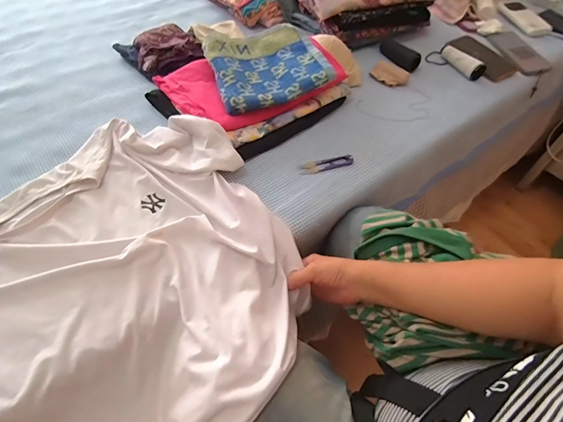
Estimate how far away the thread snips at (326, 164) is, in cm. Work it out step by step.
Opposite edges: (301, 170), (353, 159)
Actual size ≈ 9.5 cm
Apparent size = √((353 − 301)² + (170 − 159)²) = 53 px
Focal length ≈ 340 px
Distance = focal length × actual size / apparent size = 340 × 9.5 / 53 = 60.9 cm
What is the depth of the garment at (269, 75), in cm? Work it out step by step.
Opposite edges: (218, 89), (331, 63)
Actual size ≈ 22.1 cm
Apparent size = √((331 − 218)² + (89 − 63)²) = 116 px
Distance = focal length × actual size / apparent size = 340 × 22.1 / 116 = 64.8 cm
